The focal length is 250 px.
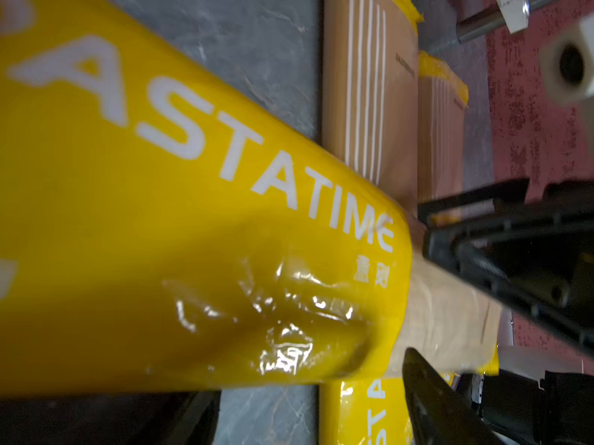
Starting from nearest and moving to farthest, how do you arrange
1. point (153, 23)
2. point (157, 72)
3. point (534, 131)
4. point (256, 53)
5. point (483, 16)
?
1. point (157, 72)
2. point (153, 23)
3. point (256, 53)
4. point (483, 16)
5. point (534, 131)

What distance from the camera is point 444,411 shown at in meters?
0.064

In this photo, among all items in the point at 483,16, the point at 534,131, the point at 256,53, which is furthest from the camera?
the point at 534,131

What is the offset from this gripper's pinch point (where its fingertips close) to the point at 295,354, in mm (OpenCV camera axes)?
(-6, -10, -13)

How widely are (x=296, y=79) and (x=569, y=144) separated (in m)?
0.538

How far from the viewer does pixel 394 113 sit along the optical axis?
14.5 cm

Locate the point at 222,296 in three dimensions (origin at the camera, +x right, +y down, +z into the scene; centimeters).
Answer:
(-1.9, 1.8, 6.7)

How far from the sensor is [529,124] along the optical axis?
424mm

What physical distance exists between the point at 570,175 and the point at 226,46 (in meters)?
0.586

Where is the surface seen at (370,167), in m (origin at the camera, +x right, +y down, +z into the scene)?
(0.040, -0.028, 0.132)

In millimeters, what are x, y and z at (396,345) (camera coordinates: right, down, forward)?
(46, 52, 111)

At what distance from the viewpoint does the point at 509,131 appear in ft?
1.464

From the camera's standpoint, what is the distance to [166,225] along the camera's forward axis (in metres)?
0.060

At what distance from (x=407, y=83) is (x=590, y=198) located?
0.110 meters

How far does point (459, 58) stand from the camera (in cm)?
30.4

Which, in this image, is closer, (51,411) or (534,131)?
(51,411)

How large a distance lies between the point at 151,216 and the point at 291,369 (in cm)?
6.0

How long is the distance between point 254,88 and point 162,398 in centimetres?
11.9

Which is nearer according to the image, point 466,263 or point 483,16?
point 466,263

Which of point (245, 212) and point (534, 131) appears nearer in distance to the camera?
point (245, 212)

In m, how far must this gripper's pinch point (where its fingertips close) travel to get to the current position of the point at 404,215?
0.077

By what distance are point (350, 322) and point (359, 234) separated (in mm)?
31

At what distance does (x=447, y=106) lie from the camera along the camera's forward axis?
20.7 centimetres

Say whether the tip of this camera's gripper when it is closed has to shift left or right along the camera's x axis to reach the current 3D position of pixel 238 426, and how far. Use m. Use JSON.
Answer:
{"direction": "left", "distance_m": 0.030}

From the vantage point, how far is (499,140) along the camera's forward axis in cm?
46.1

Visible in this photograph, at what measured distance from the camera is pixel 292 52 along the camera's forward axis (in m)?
0.128

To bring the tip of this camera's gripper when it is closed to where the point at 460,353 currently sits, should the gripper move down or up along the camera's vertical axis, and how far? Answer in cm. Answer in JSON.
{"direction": "down", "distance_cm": 2.3}
